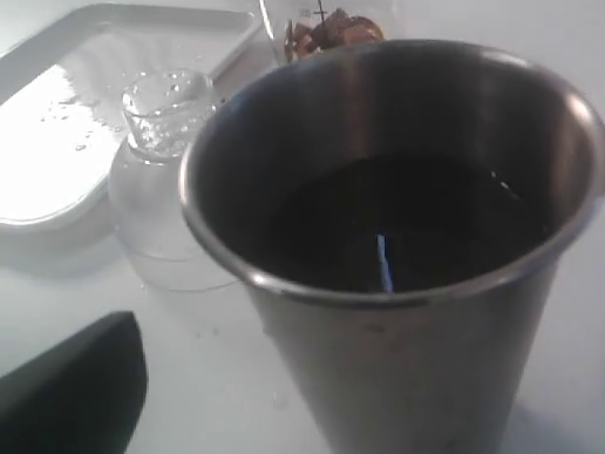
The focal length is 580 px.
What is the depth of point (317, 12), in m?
0.305
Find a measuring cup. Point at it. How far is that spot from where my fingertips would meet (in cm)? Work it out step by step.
Where the fingertips would meet: pixel (381, 383), depth ≈ 12.0 cm
Measuring cup: pixel (319, 7), depth ≈ 30.3 cm
Forward = object depth - fingertip depth = 30.3 - 12.0 = 18.3 cm
Right of the fingertips ≈ -3.0 cm
Down from the fingertips ≈ -14.5 cm
Distance = sqrt(forward^2 + right^2 + down^2) = sqrt(18.3^2 + (-3.0)^2 + (-14.5)^2) = 23.5 cm
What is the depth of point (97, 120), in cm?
37.9
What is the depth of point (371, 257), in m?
0.184
